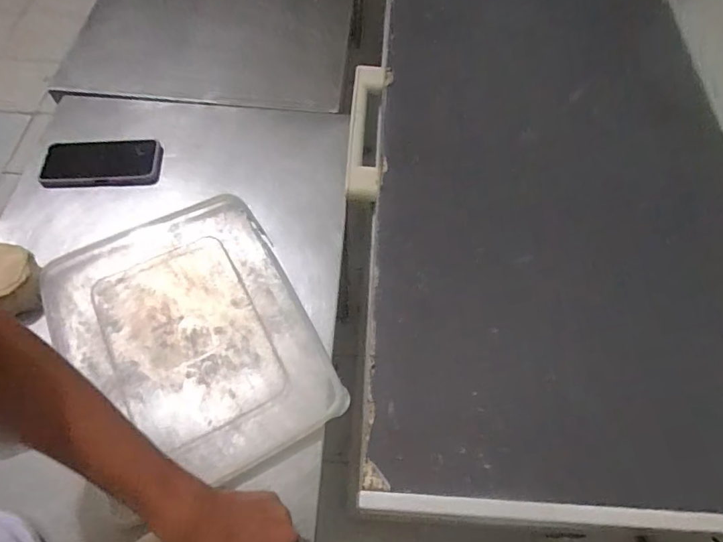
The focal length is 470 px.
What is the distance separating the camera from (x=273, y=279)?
0.63 meters

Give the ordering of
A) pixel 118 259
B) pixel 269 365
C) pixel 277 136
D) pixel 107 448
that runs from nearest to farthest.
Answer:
pixel 107 448, pixel 269 365, pixel 118 259, pixel 277 136

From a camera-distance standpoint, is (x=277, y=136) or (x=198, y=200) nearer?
(x=198, y=200)

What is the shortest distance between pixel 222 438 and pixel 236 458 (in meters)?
0.03

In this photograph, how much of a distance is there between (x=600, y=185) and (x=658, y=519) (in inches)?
15.30

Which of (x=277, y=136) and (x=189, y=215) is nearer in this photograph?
(x=189, y=215)

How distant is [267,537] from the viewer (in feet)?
1.33

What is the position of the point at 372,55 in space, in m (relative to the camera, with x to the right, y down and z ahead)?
(0.025, -0.485, 1.063)

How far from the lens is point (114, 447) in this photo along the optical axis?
0.39 meters

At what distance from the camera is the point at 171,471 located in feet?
1.33

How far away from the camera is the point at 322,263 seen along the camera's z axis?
0.67 meters

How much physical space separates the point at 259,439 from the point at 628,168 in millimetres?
567

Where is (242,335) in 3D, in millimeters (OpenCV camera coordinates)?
(-150, 81, 596)

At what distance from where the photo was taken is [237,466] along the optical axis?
526mm

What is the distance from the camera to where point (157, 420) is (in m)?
0.54

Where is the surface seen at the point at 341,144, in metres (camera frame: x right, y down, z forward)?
(-0.031, -0.193, 0.720)

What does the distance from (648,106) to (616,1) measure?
0.823 feet

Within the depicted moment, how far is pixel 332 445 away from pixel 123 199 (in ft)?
2.73

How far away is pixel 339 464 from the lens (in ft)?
4.09

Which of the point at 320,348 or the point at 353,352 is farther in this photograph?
the point at 353,352

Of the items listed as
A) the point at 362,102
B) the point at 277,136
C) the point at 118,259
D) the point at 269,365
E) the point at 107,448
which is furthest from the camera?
the point at 362,102

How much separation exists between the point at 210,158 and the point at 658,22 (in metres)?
0.65

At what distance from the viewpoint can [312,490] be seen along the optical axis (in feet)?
1.73
